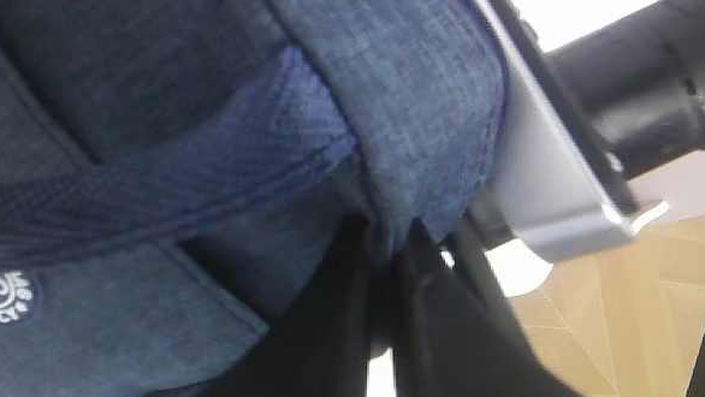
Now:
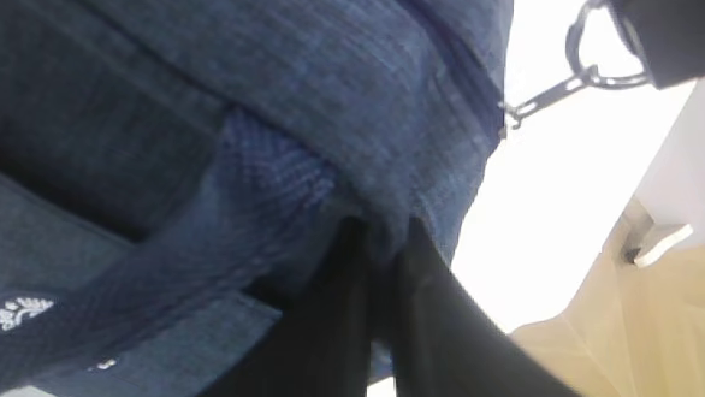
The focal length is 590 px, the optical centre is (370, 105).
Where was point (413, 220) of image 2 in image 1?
on the gripper
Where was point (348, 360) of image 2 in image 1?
on the gripper
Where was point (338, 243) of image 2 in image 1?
on the gripper
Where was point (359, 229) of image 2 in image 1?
on the gripper
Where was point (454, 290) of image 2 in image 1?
on the gripper
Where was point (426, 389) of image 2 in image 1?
on the gripper
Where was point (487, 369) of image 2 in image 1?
on the gripper
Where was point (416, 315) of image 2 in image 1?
on the gripper
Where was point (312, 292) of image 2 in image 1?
on the gripper
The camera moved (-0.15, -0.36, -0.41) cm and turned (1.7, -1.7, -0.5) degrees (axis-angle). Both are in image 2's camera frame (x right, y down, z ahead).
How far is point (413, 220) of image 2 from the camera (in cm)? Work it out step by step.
Same point in image 1: it moves with the camera, so can't triangulate
Estimated depth ≈ 11.4 cm
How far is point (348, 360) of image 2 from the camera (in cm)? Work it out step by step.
Same point in image 1: it moves with the camera, so can't triangulate
Estimated depth ≈ 7.1 cm
